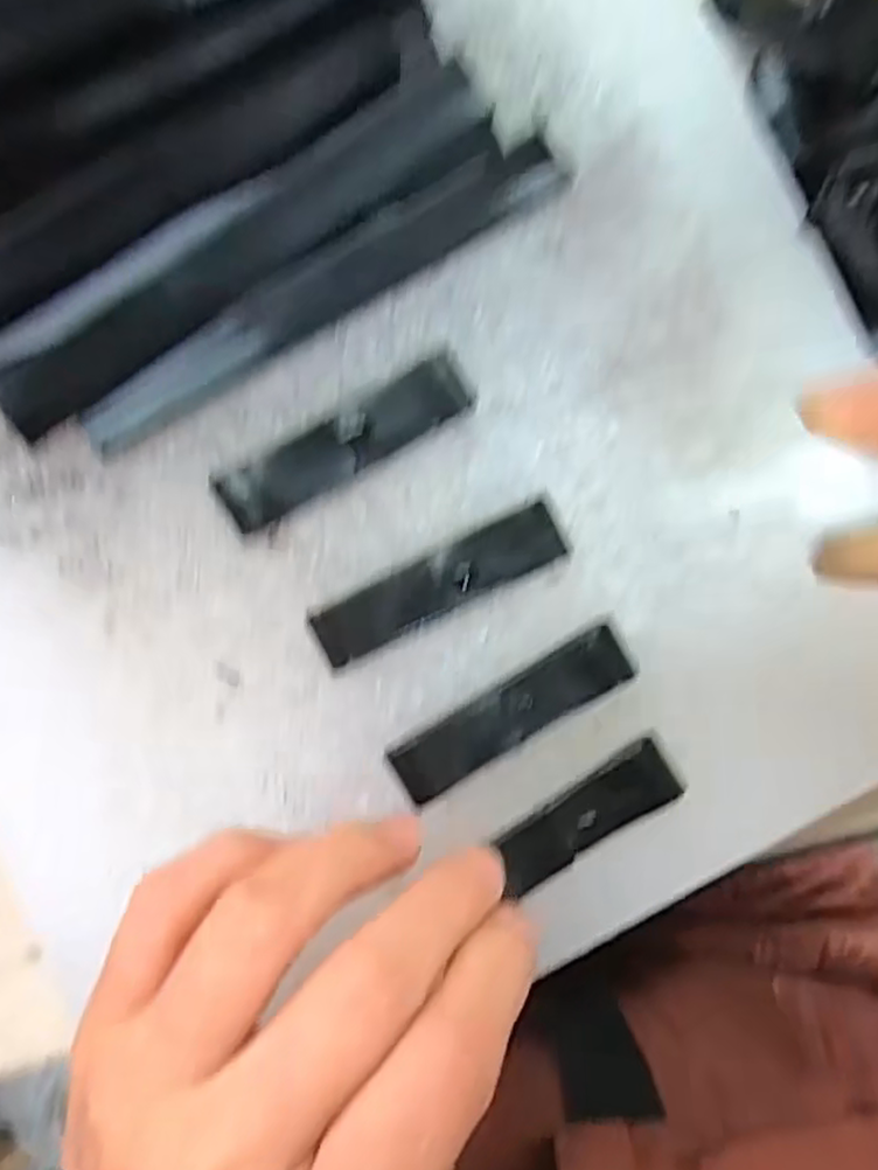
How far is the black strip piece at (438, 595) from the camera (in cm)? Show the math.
Opposite edges: (318, 645), (556, 525)
Actual span ≈ 6.6 cm
Apparent span = √((556 - 318)² + (645 - 525)²) = 267 px
Focal length ≈ 800 px
Depth = focal length × actual span / apparent span = 800 × 6.6 / 267 = 19.8 cm
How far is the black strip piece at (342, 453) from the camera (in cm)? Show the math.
Opposite edges: (227, 509), (463, 379)
Actual span ≈ 6.6 cm
Apparent span = √((463 - 227)² + (509 - 379)²) = 269 px
Depth = focal length × actual span / apparent span = 800 × 6.6 / 269 = 19.6 cm
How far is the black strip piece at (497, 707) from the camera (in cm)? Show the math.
Opposite edges: (399, 781), (621, 645)
Actual span ≈ 6.5 cm
Apparent span = √((621 - 399)² + (781 - 645)²) = 260 px
Depth = focal length × actual span / apparent span = 800 × 6.5 / 260 = 20.0 cm
